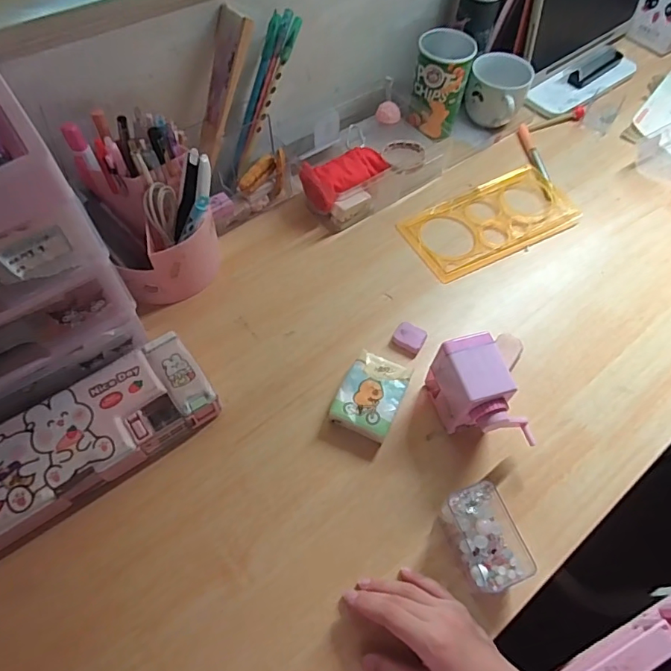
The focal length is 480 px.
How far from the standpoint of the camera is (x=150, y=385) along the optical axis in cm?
42.1

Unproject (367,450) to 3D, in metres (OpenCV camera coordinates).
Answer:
(0.028, 0.103, 0.433)

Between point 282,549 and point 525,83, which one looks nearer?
point 282,549

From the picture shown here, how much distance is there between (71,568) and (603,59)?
37.42 inches

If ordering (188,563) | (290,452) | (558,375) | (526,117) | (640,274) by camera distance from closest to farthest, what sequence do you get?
1. (188,563)
2. (290,452)
3. (558,375)
4. (640,274)
5. (526,117)

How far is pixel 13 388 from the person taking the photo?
1.280 feet

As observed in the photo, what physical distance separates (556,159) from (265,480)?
564 millimetres

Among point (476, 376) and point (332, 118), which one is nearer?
point (476, 376)

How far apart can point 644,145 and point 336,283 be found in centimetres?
46.7

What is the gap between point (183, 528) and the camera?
39.6 cm

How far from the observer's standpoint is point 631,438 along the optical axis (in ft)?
1.48

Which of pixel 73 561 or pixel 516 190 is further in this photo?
pixel 516 190

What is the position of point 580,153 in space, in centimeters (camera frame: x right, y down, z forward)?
(33.7, -25.0, 66.6)

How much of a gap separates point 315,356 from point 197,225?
169 mm

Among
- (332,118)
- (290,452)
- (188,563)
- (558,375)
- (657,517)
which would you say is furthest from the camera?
(657,517)

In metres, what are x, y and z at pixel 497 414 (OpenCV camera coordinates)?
(0.130, 0.064, 0.387)

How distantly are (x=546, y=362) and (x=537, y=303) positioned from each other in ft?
0.24

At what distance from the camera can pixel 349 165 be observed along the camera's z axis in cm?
55.9

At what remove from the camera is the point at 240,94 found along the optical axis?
54.2cm

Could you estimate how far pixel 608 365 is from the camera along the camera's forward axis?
490mm

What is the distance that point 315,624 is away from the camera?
36.5cm

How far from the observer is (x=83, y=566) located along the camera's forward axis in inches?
15.00

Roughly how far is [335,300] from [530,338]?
0.672 ft
